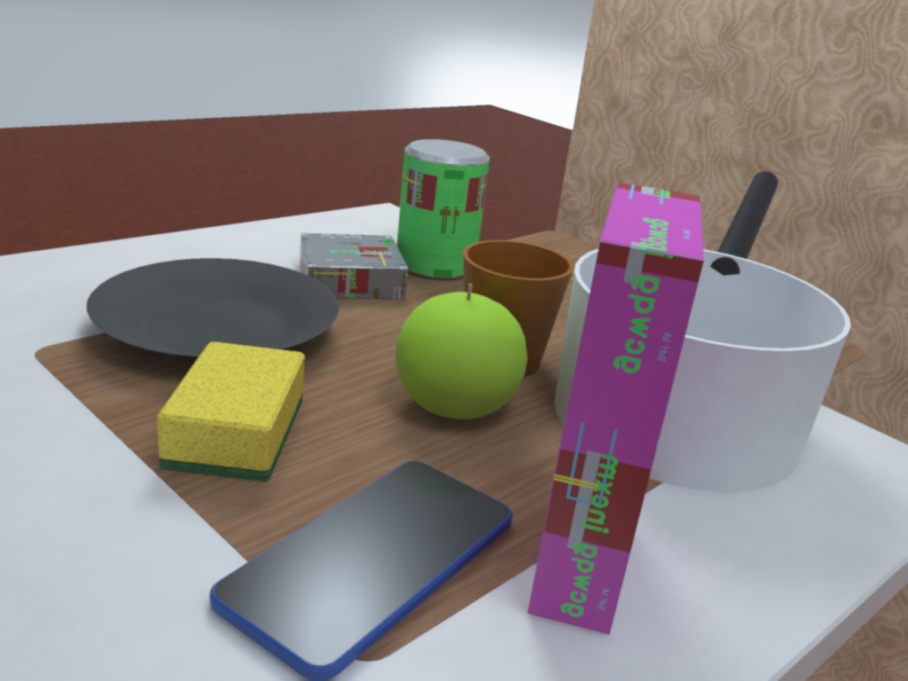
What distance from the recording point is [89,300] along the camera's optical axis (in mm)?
595

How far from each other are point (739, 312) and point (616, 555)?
30.2 centimetres

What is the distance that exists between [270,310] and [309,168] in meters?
3.95

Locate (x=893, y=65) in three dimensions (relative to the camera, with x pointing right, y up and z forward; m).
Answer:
(0.424, 0.266, 0.832)

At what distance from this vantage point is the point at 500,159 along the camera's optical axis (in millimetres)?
5117

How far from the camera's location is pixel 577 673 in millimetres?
371

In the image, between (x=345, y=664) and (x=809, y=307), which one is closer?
(x=345, y=664)

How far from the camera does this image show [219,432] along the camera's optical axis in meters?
0.46

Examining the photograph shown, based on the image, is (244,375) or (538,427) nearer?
(244,375)

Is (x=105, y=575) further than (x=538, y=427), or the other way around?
(x=538, y=427)

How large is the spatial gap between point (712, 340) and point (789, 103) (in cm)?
41.0

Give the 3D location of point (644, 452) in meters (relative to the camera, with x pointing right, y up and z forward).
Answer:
(0.078, -0.046, 0.351)

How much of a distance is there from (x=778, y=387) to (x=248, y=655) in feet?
1.02

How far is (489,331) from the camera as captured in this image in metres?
0.51

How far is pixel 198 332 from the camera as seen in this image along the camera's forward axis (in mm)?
612

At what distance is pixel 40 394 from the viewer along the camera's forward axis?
524 millimetres

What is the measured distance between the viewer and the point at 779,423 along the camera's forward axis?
49.6cm
